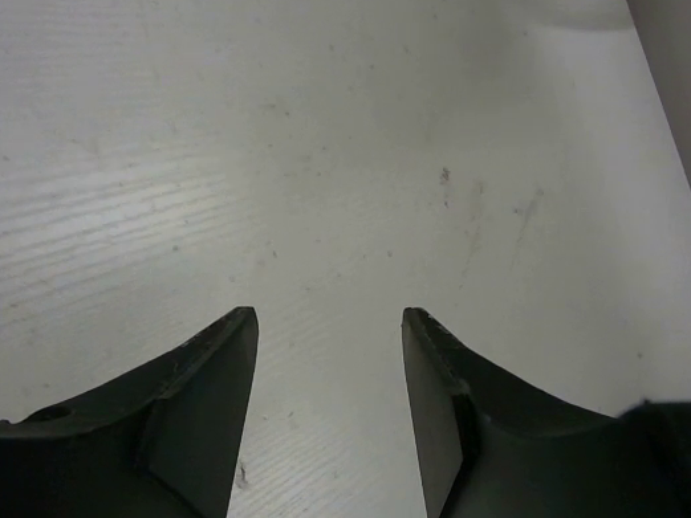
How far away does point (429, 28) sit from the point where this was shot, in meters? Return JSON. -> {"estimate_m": 0.33}
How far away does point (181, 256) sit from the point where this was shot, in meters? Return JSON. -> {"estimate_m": 0.20}
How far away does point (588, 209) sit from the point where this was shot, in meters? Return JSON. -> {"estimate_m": 0.41}
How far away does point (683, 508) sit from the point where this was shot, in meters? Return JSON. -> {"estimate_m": 0.03}
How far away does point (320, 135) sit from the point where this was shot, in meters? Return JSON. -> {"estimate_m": 0.26}
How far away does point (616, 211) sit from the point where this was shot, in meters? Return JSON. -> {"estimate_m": 0.43}
